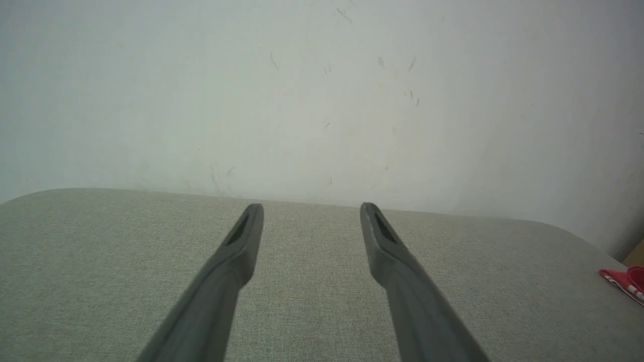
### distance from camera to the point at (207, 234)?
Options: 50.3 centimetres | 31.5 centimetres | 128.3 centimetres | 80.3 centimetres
31.5 centimetres

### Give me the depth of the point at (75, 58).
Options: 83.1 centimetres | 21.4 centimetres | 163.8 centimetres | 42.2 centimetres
42.2 centimetres

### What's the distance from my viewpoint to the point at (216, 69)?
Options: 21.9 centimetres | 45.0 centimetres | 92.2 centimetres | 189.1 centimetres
45.0 centimetres

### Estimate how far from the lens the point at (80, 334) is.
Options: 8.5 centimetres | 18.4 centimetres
18.4 centimetres

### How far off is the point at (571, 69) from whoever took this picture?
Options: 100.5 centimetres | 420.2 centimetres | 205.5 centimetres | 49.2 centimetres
49.2 centimetres

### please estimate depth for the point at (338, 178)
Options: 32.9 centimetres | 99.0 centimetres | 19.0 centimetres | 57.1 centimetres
57.1 centimetres

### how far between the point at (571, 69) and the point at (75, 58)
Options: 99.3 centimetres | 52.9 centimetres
99.3 centimetres

